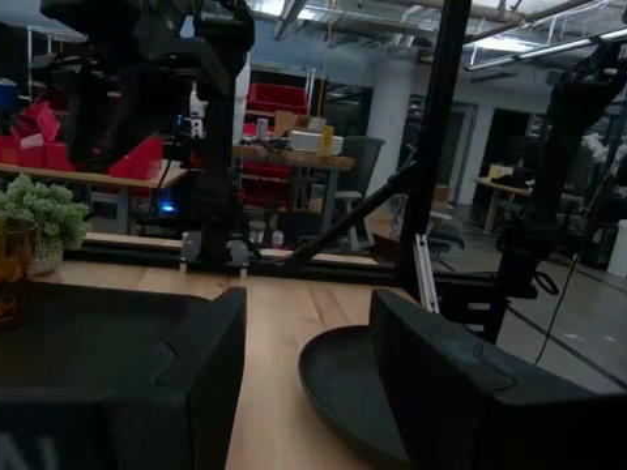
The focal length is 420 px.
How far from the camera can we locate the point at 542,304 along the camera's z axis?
12.082 ft

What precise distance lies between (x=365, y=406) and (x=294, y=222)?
239.8cm

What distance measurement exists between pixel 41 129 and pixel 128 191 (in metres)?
0.56

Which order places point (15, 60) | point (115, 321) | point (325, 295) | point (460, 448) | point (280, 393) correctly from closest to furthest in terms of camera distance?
1. point (460, 448)
2. point (280, 393)
3. point (115, 321)
4. point (325, 295)
5. point (15, 60)

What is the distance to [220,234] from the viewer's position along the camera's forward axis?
75.2 cm

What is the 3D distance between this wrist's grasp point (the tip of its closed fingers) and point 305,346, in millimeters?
413

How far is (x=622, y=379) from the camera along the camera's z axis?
265.7 centimetres

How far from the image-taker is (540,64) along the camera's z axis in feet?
18.44

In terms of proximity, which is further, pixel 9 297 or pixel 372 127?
pixel 372 127

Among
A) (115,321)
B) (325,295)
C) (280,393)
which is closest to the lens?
(280,393)

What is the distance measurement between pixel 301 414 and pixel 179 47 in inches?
14.33

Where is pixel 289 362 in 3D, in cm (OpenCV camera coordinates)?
(-3.0, 15.5, 51.2)

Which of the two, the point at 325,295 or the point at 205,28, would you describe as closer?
the point at 205,28

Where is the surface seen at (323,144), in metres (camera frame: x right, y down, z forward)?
(0.053, -0.538, 2.534)

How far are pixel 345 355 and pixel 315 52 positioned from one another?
5.47m

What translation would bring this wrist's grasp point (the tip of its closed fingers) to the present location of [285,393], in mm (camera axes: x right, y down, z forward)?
(-31, 150, 340)

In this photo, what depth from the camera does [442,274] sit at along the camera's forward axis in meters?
0.85

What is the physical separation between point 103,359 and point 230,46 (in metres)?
0.48

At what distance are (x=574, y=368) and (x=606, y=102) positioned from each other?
2.52 meters

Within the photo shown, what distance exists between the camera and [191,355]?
2.67 inches

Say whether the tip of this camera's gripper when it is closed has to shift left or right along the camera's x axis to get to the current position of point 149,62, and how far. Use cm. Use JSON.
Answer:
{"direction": "left", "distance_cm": 13.5}

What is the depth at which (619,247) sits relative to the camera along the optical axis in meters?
4.55

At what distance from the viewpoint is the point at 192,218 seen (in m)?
0.72

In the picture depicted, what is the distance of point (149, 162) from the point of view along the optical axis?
2.39 meters

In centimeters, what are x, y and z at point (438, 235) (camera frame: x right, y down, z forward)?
(98.0, 0.6, 344.6)

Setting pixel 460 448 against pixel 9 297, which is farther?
pixel 9 297

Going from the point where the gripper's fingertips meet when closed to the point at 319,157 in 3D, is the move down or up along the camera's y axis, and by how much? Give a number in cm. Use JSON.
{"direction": "up", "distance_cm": 46.2}
